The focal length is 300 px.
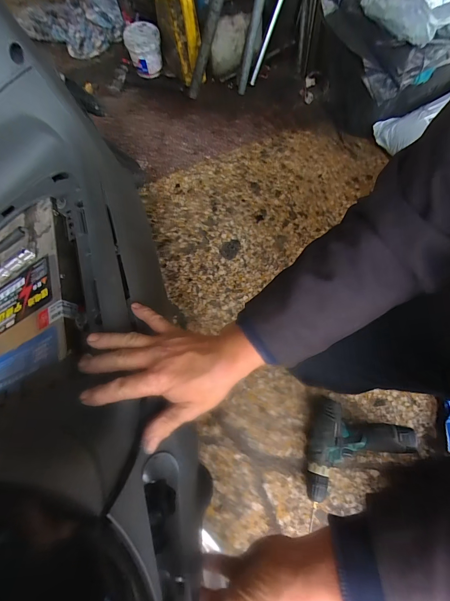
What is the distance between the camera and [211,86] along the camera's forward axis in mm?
1109

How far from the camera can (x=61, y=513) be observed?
0.707 feet

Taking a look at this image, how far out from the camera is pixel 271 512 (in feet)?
1.909

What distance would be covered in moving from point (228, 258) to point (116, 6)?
111.5 centimetres

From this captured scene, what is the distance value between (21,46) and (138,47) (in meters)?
0.829

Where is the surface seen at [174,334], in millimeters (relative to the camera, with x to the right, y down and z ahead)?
(-54, 38, 327)

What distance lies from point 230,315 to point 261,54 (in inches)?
37.56

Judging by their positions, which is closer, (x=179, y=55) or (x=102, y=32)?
(x=179, y=55)

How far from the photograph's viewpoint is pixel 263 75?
1.115m

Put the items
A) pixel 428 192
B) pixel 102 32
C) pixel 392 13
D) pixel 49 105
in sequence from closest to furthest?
pixel 428 192
pixel 49 105
pixel 392 13
pixel 102 32

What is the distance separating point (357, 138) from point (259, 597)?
1129 mm

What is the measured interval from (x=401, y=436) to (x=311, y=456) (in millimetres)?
181

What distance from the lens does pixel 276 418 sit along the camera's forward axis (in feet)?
2.137

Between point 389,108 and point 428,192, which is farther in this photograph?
point 389,108

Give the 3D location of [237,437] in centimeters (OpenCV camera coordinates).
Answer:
(3.0, 30.1, 64.5)

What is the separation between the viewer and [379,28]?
0.779 m

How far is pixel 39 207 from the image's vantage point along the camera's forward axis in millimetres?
487

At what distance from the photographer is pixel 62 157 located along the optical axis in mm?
460

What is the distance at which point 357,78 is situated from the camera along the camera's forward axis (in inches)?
29.53

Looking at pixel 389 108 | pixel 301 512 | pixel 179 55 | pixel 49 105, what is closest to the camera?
pixel 49 105

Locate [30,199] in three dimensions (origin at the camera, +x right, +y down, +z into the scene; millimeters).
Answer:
(-312, -162, 496)

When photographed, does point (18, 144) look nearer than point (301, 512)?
Yes

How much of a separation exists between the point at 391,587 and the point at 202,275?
2.233 feet
